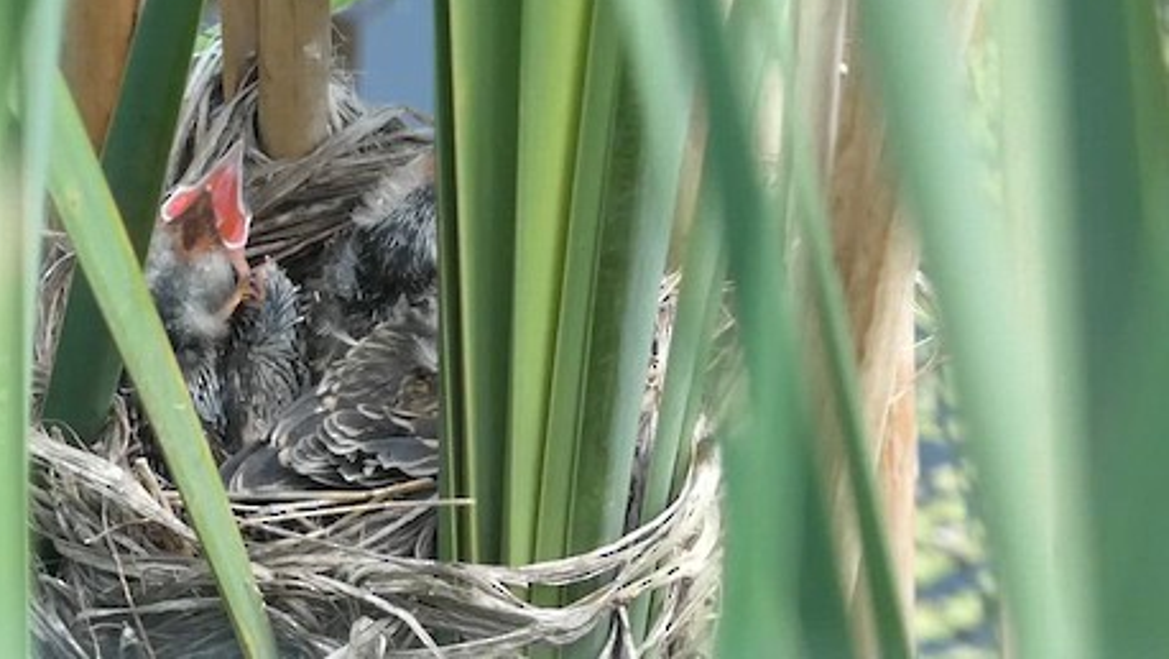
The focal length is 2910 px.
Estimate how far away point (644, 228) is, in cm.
33.3
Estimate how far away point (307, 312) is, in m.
0.499
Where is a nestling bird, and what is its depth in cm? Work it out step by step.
Pixel: (363, 356)
Edges: (322, 486), (427, 157)
Apparent size = sqrt((427 - 322)**2 + (486 - 157)**2) = 345 px
Actual size ~ 5.3 cm
Distance = focal length * actual size / apparent size = 2910 * 5.3 / 345 = 44.7 cm
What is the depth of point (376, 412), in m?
0.431
